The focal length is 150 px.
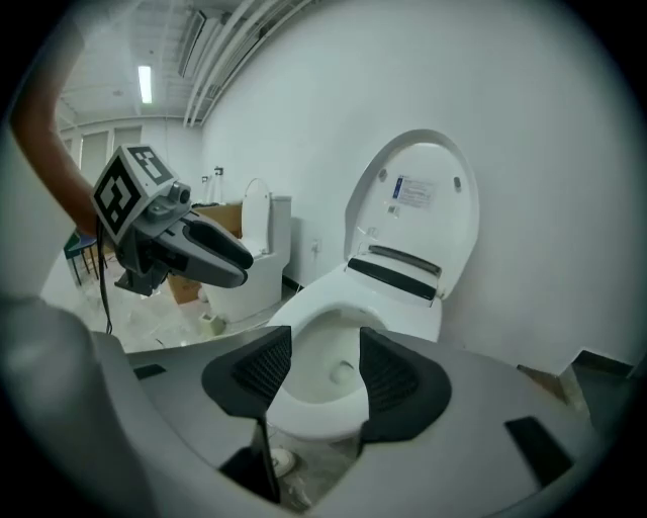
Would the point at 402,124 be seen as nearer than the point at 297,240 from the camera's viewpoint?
Yes

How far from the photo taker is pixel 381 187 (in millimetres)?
547

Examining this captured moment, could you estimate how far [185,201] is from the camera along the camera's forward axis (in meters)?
0.146

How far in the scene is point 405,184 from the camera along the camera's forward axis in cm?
49.2

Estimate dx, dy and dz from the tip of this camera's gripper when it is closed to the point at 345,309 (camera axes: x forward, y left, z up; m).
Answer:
(0.338, -0.070, -0.116)

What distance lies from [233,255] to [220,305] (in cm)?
80.6

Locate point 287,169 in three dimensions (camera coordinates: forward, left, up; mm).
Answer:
(970, 256, 586)

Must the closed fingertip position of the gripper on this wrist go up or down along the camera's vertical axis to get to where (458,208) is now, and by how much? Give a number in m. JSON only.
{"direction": "up", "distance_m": 0.195}

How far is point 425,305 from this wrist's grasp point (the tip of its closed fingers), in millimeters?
419

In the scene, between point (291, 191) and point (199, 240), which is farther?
point (291, 191)

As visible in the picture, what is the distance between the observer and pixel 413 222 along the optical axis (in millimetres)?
481

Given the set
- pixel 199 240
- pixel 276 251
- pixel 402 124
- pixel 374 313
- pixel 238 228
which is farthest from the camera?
pixel 238 228

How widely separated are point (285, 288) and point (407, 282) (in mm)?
962

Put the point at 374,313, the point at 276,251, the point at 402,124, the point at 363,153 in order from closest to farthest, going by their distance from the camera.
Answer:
the point at 374,313, the point at 402,124, the point at 363,153, the point at 276,251

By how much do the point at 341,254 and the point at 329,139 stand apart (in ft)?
2.110

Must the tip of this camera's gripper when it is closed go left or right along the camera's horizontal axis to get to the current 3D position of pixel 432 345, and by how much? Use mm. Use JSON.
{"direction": "right", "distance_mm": 60}

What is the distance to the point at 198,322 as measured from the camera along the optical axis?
78.4 cm

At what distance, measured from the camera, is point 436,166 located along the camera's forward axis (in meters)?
0.420

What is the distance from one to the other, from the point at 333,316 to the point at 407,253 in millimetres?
334

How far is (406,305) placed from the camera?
392 mm

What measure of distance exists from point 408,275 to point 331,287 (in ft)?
0.836

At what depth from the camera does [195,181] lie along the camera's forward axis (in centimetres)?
286.9

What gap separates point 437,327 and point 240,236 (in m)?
1.322

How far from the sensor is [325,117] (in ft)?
2.300

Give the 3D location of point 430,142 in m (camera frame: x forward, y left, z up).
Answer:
(0.419, -0.389, 0.410)

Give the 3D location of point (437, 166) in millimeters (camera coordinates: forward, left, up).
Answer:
(417, -394, 304)

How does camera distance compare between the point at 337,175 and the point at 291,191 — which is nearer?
the point at 337,175
